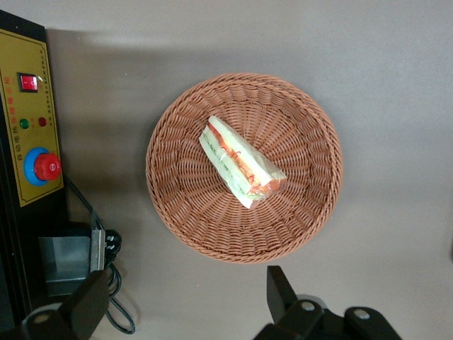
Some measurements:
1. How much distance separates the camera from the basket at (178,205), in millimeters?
459 millimeters
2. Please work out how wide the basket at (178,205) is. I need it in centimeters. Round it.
29 centimeters
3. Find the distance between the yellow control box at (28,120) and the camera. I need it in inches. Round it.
15 inches
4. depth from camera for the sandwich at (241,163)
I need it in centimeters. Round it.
36 centimeters
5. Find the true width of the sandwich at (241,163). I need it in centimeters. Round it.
6 centimeters
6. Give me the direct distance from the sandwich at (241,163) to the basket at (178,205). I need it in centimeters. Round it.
16 centimeters
